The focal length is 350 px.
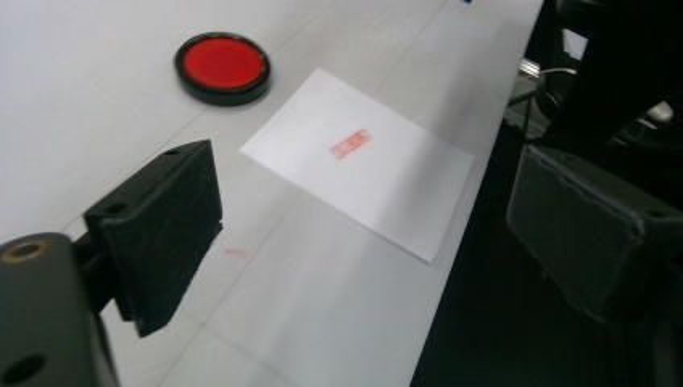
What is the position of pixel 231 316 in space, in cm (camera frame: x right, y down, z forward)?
(-5.8, 6.4, 18.2)

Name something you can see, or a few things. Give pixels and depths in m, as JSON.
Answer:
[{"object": "sheet", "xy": [379, 176], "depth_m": 0.251}]

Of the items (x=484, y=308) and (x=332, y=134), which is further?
(x=332, y=134)

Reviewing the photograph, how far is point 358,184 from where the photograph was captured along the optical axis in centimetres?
24.3

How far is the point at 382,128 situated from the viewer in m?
0.276

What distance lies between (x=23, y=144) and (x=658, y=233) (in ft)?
0.936

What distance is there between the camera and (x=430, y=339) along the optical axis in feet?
0.682

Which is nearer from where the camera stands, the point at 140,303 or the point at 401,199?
the point at 140,303

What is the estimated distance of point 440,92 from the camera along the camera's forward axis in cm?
31.5

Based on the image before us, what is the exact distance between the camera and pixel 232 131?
0.800 feet

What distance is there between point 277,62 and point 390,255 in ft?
0.602

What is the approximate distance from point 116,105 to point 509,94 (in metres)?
0.334

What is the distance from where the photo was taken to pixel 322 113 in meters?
0.270

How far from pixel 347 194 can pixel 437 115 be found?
120 millimetres

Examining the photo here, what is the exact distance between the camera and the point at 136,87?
9.66 inches

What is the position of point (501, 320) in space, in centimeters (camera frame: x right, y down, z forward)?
(10.1, 7.9, 21.9)

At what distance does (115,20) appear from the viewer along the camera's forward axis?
0.901 feet

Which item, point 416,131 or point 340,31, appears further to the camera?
point 340,31
